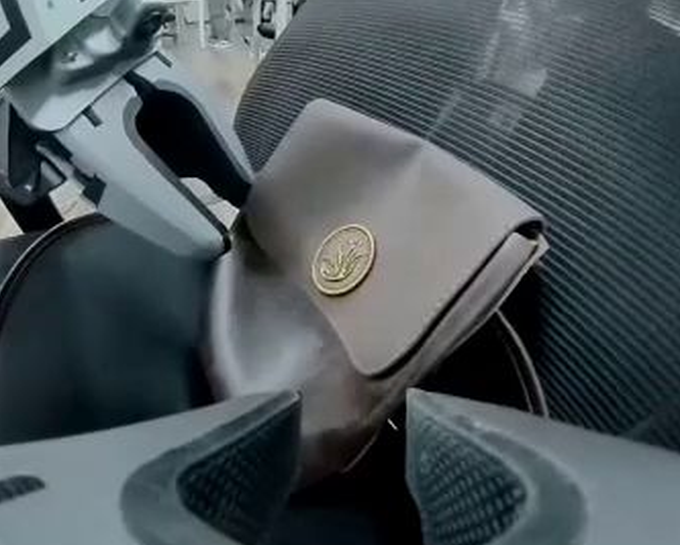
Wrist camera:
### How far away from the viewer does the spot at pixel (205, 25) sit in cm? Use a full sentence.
From the lens, the spot at pixel (205, 25) is about 323.6 centimetres away.

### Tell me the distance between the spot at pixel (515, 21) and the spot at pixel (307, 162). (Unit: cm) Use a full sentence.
The straight-line distance between the spot at pixel (515, 21) and the spot at pixel (307, 162) is 14.9 centimetres.

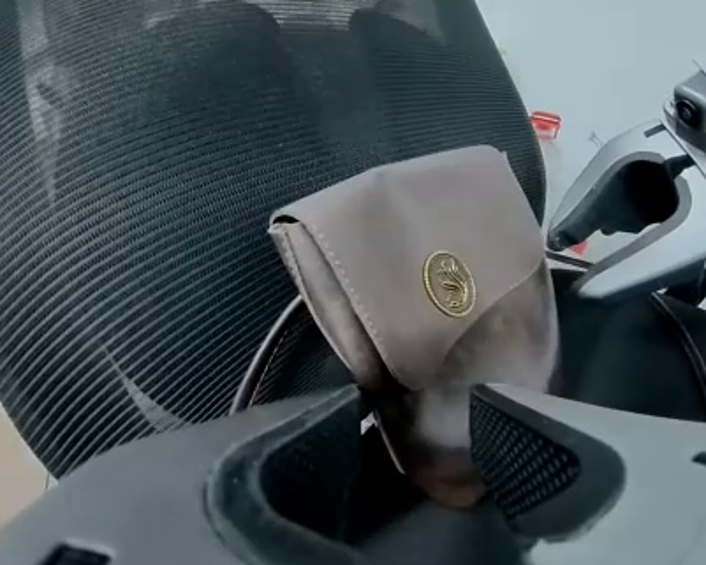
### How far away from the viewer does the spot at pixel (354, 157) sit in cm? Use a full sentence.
From the lens, the spot at pixel (354, 157) is about 14.5 centimetres away.

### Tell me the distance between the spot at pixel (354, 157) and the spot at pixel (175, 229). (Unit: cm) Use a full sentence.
The straight-line distance between the spot at pixel (354, 157) and the spot at pixel (175, 229) is 9.9 centimetres.

